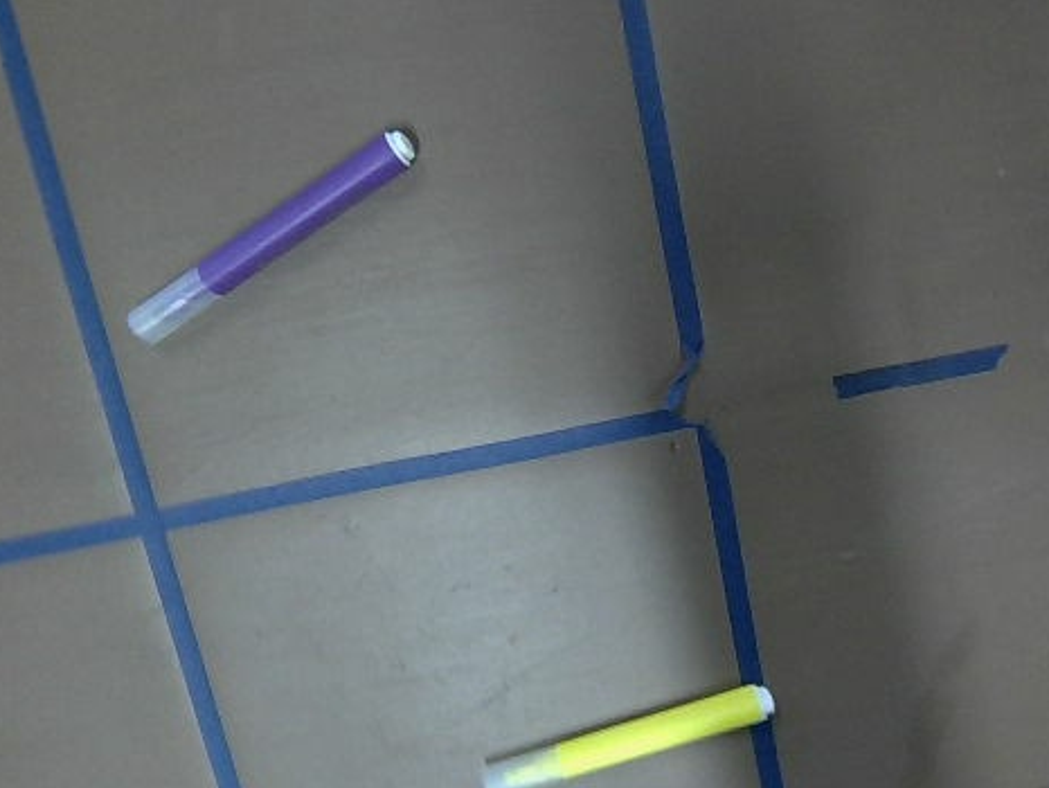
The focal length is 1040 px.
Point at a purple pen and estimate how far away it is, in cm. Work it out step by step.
Position in the image: (390, 154)
Edge pixels: (133, 332), (416, 135)
Span in the image = √((416 - 133)² + (332 - 135)²) = 345 px
True span ≈ 13.9 cm
Distance = focal length × true span / span in the image = 1040 × 13.9 / 345 = 41.9 cm
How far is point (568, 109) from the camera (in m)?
0.41
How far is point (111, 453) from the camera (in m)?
0.43
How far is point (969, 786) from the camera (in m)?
0.48
